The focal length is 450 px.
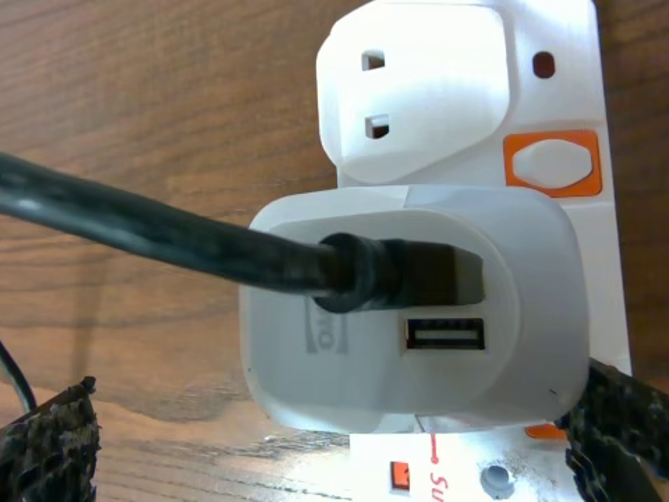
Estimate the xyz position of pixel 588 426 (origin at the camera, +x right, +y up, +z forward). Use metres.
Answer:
(0.043, -0.030, 0.079)

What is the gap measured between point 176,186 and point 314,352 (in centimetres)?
11.4

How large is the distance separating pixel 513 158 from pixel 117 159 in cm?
15.6

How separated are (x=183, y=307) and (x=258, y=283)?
142 millimetres

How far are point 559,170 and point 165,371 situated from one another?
0.151 m

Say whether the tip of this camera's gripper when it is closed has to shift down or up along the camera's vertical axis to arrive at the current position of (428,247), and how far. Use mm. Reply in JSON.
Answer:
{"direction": "up", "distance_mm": 35}

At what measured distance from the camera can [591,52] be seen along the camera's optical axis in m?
0.109

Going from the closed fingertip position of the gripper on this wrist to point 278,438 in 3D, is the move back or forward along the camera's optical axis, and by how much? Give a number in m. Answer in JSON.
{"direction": "forward", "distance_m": 0.060}

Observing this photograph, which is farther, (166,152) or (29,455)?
(166,152)

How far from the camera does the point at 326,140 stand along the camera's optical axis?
0.121 meters

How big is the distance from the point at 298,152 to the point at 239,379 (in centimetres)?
8.4

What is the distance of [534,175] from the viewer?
0.108 meters

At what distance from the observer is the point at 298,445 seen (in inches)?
5.99

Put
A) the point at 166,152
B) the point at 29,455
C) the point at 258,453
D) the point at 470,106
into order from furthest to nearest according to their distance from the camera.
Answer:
the point at 166,152
the point at 258,453
the point at 470,106
the point at 29,455

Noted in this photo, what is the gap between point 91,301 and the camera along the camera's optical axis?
0.188 m

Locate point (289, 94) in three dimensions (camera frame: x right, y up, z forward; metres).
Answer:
(-0.016, 0.056, 0.159)

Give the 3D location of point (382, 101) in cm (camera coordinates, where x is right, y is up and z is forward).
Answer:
(1.2, 3.9, 11.7)

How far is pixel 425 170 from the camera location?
11.4 centimetres

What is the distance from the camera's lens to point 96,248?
18.8 centimetres

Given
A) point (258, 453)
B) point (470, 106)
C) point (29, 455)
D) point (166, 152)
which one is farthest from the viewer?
point (166, 152)

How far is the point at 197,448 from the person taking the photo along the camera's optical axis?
0.166m

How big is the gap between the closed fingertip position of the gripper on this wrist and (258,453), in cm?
7.6

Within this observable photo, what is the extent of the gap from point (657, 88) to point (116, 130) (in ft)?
0.621

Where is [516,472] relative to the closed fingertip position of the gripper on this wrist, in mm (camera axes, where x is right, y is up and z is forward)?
(47, -16, 11)

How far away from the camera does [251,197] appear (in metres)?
0.163

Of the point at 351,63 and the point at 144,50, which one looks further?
the point at 144,50

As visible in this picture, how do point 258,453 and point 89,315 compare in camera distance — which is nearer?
point 258,453
